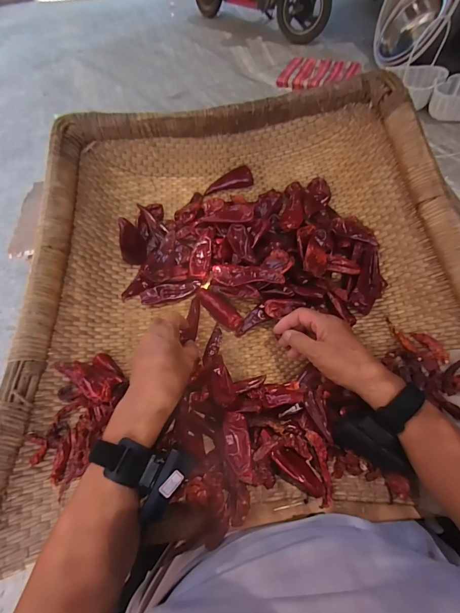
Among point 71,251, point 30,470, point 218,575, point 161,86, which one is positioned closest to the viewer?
point 218,575

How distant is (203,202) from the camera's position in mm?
580

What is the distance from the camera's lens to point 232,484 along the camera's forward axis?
34.2 cm

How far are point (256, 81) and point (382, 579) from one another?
2.356 metres

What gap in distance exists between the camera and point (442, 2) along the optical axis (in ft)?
5.424

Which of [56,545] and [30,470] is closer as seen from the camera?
[56,545]

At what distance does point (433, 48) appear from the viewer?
5.365ft

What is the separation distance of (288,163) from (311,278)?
0.252 metres

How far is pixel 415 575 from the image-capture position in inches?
9.02

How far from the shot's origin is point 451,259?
1.400 ft

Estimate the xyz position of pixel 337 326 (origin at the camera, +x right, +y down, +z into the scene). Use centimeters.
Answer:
(12.3, 2.3, 38.0)

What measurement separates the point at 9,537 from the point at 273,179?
61.7cm

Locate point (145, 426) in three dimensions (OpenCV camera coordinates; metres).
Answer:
(-0.081, 0.115, 0.316)

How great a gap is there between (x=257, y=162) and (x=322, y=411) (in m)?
0.448

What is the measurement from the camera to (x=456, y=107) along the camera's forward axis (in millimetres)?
1561

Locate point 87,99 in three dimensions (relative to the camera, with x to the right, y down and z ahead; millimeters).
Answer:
(-906, -1318, 2098)

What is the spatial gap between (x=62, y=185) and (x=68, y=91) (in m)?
2.238

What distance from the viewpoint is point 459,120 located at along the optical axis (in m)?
1.583

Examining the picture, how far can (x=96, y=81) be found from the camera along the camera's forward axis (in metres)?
2.209

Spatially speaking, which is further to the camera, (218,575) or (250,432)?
(250,432)

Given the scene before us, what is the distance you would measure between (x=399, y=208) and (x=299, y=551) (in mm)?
457

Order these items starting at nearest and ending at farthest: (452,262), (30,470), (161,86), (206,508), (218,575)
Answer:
(218,575) → (206,508) → (30,470) → (452,262) → (161,86)

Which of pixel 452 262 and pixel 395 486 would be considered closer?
pixel 395 486
